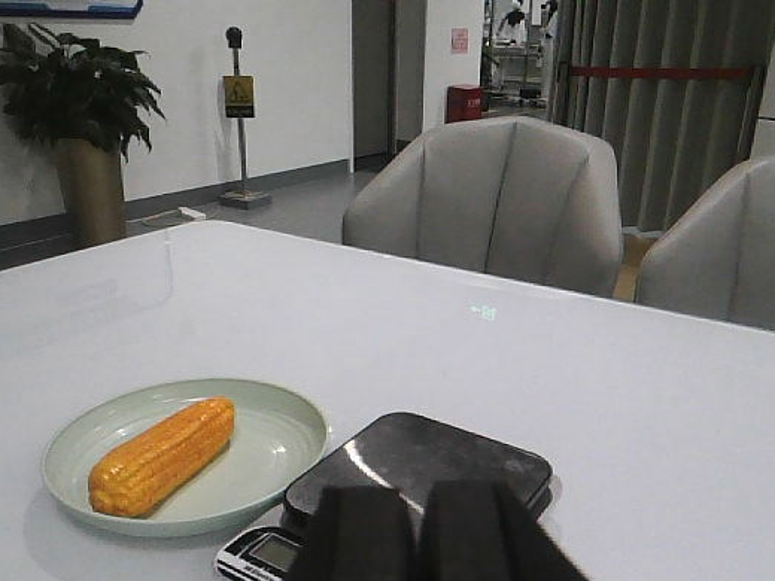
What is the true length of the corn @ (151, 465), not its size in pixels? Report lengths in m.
0.127 m
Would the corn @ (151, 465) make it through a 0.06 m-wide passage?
Yes
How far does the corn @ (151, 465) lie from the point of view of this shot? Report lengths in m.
0.480 m
